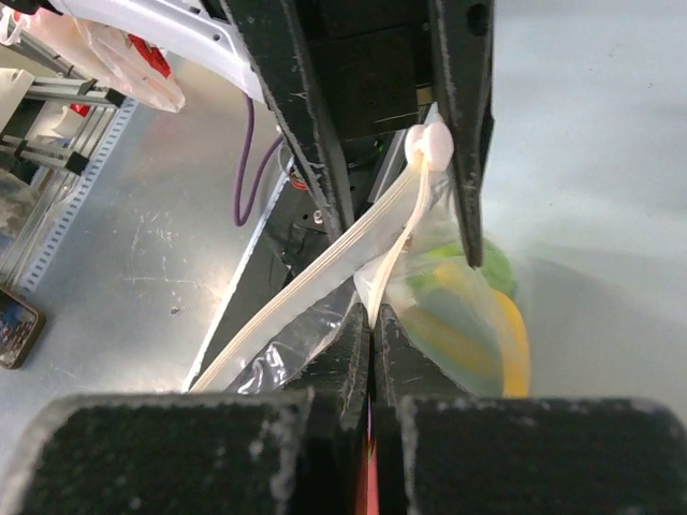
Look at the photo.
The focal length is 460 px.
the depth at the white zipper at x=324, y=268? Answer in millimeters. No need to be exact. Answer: 159 mm.
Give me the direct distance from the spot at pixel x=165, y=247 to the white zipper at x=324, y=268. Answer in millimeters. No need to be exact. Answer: 463 mm.
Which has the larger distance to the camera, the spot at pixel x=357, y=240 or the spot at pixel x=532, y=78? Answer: The spot at pixel x=532, y=78.
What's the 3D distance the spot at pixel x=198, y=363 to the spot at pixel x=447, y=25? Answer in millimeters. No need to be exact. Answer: 426 mm.
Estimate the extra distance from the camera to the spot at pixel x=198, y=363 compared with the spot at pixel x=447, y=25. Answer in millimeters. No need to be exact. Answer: 340 mm.
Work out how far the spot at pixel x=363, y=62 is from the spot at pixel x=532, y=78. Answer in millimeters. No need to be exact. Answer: 312 mm.
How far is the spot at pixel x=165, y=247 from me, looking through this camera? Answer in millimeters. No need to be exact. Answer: 573 mm.
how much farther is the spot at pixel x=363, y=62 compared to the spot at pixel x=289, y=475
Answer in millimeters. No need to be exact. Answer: 150 mm.
